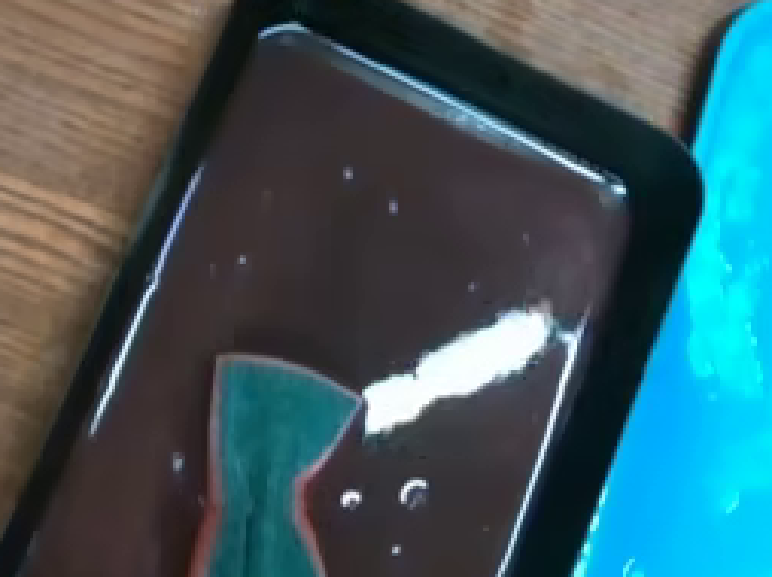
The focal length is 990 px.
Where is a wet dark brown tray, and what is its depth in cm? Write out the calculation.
Location: (423, 220)
Opposite edges: (106, 310), (591, 512)
Size in the image = √((591 − 106)² + (512 − 310)²) = 525 px
Actual size ≈ 19.4 cm
Distance = focal length × actual size / size in the image = 990 × 19.4 / 525 = 36.6 cm
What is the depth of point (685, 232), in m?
0.38
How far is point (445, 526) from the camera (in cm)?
37.9
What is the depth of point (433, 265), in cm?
38.3
